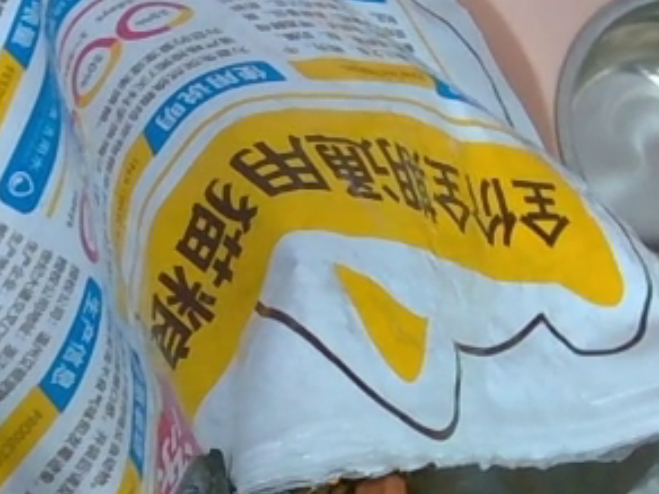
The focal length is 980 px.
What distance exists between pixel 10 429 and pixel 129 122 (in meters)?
0.080

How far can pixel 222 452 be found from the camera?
0.449ft

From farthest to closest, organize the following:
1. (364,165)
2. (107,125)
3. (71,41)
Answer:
(71,41) → (107,125) → (364,165)

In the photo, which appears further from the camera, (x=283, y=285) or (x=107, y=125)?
(x=107, y=125)

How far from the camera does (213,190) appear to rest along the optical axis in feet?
0.580

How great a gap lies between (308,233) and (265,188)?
15 mm

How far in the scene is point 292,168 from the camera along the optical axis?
17.8 centimetres

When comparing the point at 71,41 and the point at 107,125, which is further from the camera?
the point at 71,41

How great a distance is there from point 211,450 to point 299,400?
0.015 meters

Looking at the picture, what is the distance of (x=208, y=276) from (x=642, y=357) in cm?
11.2

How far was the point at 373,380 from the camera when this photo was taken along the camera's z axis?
0.150 m

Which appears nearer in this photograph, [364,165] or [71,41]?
[364,165]

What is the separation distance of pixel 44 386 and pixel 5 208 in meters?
0.050

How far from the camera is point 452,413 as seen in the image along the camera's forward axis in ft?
0.534

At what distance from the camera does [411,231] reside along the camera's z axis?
0.594ft

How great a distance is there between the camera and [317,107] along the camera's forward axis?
0.199m

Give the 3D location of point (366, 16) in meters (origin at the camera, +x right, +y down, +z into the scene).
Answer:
(0.009, -0.058, 0.259)

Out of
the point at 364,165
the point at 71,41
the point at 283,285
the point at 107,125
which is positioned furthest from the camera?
the point at 71,41

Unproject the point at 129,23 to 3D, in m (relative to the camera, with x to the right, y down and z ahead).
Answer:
(-0.048, -0.053, 0.237)

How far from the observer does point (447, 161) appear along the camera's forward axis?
0.217 meters

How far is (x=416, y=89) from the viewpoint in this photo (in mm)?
232

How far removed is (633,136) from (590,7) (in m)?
0.073

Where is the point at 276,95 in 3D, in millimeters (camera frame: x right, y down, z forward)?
(-11, -30, 200)
